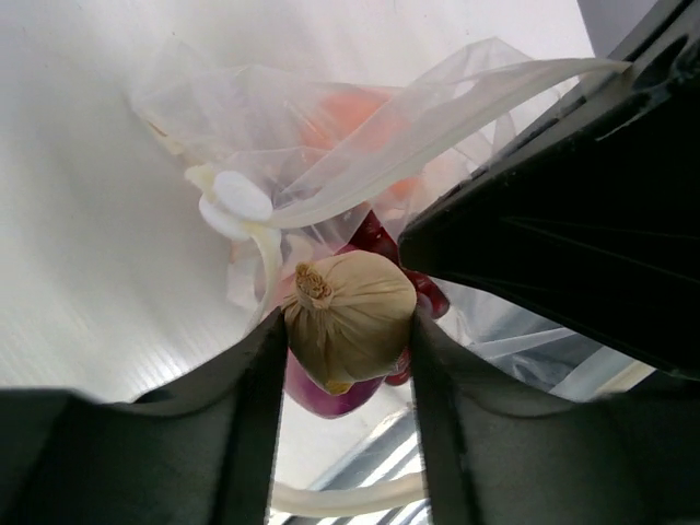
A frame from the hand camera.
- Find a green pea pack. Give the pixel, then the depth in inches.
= Not found
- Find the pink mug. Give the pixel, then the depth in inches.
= Not in this picture
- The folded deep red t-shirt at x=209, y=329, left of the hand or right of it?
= Can't see any folded deep red t-shirt
- Is a garlic bulb visible?
= Yes
- The bag at x=273, y=98: nearer than 4 in to the end effector's fingertips?
= No
